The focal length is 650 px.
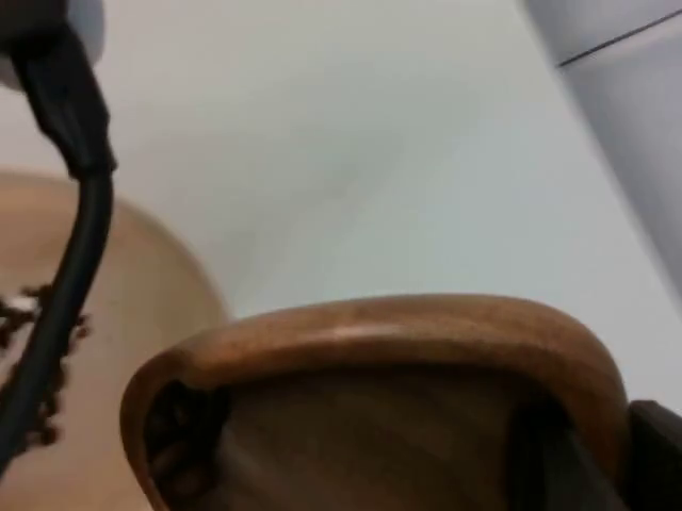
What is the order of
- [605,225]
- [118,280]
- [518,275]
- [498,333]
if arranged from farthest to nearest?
[605,225]
[518,275]
[118,280]
[498,333]

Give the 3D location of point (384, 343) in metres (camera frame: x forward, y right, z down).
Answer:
(0.105, 0.007, 0.011)

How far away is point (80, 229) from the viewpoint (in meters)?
0.104

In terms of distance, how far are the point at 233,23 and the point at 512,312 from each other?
355mm

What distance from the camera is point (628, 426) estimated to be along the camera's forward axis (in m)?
0.113

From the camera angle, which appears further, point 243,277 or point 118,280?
point 243,277

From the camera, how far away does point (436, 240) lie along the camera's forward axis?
46.6cm

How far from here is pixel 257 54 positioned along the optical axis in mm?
414

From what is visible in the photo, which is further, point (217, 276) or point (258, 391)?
point (217, 276)

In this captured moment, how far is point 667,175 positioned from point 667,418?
0.484m

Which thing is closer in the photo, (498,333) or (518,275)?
(498,333)

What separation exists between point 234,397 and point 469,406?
1.78 inches

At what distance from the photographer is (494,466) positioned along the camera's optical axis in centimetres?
12.5

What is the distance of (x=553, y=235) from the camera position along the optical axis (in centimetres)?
51.8

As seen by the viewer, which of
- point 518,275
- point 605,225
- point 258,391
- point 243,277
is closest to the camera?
point 258,391

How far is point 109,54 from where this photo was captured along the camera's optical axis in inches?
14.64

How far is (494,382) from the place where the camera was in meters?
0.115

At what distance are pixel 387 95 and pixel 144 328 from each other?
0.230 meters

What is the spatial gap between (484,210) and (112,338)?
27.9 centimetres

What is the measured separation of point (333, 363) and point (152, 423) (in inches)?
1.72

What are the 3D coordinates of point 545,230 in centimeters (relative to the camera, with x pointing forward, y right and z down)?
(51.5, 16.2, -3.5)

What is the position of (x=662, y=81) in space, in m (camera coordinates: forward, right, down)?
(0.485, 0.239, -0.143)

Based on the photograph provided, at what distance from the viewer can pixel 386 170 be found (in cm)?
45.2
